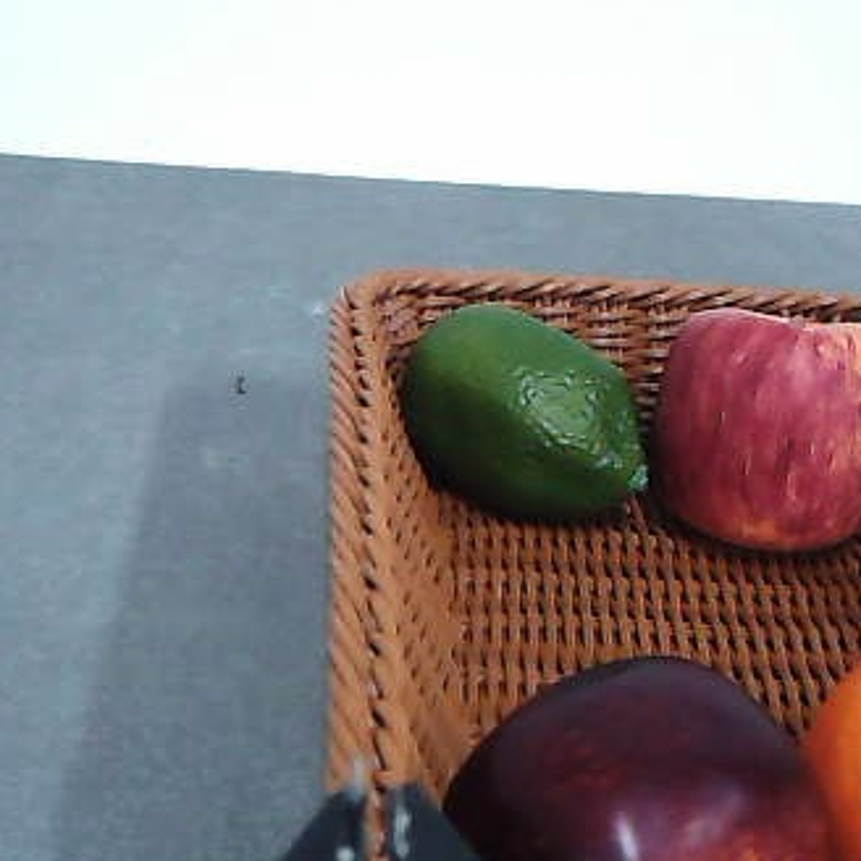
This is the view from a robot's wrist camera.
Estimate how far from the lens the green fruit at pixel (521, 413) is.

About 14 in from the camera.

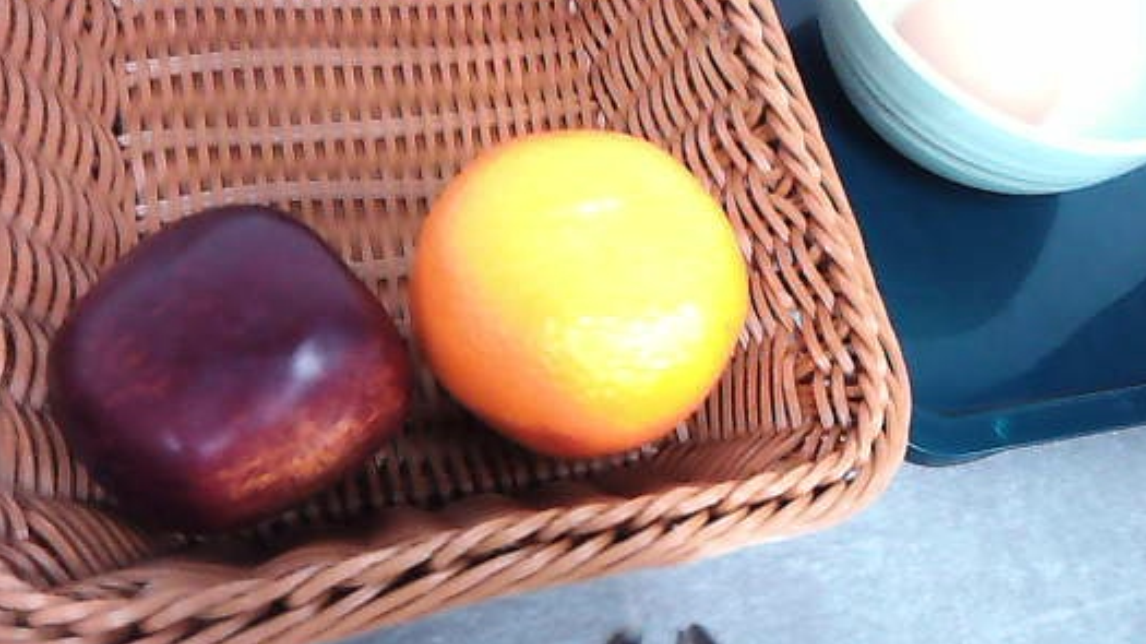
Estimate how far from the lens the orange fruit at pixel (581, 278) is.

About 8 in from the camera.

